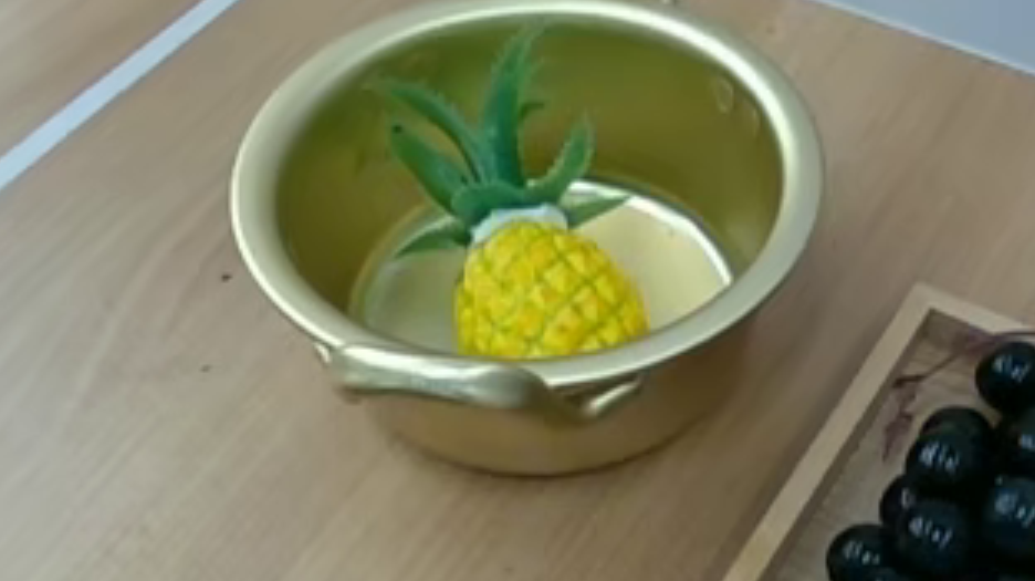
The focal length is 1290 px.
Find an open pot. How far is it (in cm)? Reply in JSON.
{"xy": [608, 416], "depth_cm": 35.4}
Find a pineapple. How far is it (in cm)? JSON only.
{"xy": [525, 280], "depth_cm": 35.2}
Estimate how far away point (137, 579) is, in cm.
36.7
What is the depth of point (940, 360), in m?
0.400
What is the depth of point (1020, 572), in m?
0.317
